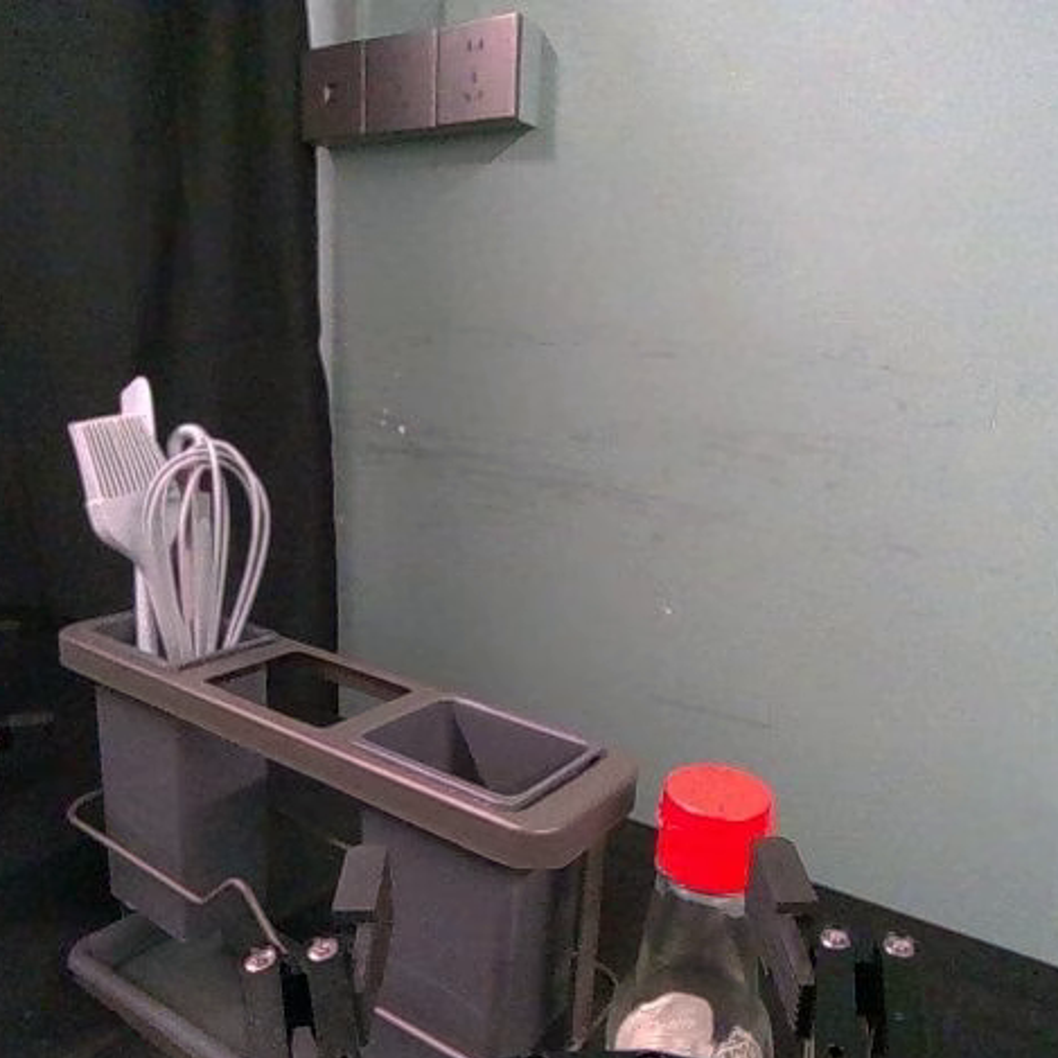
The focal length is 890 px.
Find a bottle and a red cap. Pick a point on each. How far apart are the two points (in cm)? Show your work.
Bottle: at (686, 1002), depth ≈ 23.2 cm
Red cap: at (718, 806), depth ≈ 22.7 cm
Offset in the image plane ≈ 5.4 cm
Depth offset = 23.2 − 22.7 = 0.5 cm
Total distance = √(offset in the image plane² + depth offset²) = √(5.4² + 0.5²) = 5.4 cm
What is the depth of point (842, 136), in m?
0.681
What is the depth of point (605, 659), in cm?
87.8
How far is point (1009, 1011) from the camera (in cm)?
40.1
